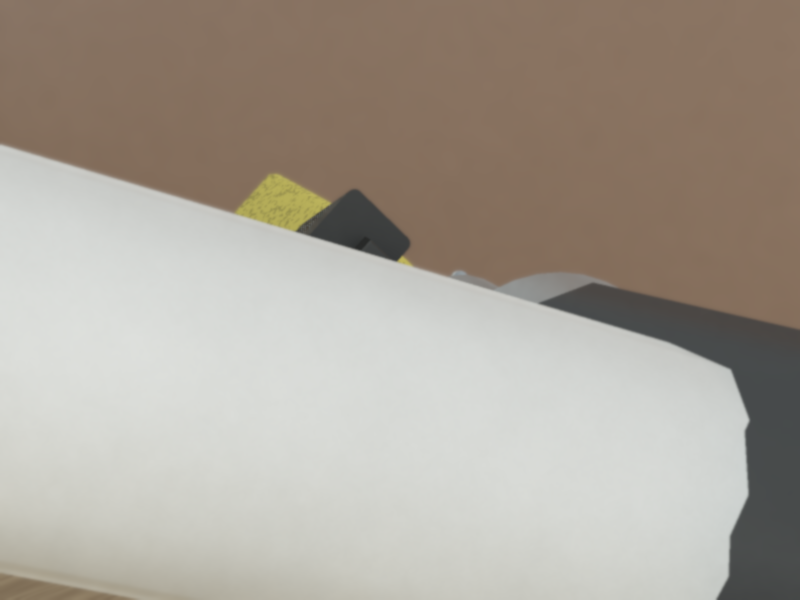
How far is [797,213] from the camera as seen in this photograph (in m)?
2.914

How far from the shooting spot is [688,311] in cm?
46.7

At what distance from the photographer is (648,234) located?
3.144 m

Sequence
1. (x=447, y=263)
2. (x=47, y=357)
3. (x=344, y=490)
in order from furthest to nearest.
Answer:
(x=447, y=263), (x=344, y=490), (x=47, y=357)

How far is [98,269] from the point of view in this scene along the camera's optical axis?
353mm

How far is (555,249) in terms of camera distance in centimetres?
330.8

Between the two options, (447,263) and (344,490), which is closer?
(344,490)

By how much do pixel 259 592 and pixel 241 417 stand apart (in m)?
0.038

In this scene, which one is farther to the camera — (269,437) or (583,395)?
(583,395)

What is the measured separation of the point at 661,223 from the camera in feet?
10.234

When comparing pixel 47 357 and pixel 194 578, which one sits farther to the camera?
pixel 194 578

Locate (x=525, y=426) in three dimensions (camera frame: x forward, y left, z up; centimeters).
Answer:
(39.1, -2.3, -2.3)

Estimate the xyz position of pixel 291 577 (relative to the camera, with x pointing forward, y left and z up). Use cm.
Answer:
(38.0, 1.9, -4.9)

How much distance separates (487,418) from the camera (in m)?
0.387

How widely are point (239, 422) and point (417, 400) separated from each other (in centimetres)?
3.5

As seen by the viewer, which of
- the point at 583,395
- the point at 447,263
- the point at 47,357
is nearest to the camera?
the point at 47,357

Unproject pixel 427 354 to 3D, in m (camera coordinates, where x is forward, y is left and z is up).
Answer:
(0.385, -0.005, -0.010)

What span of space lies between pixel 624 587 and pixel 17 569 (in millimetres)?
113

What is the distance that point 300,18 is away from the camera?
3727mm

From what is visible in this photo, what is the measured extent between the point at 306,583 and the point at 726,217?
2.682 metres

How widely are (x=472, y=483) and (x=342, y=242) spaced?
22.7 centimetres

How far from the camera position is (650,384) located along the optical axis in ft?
1.362

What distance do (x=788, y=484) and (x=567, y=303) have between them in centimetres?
7.7
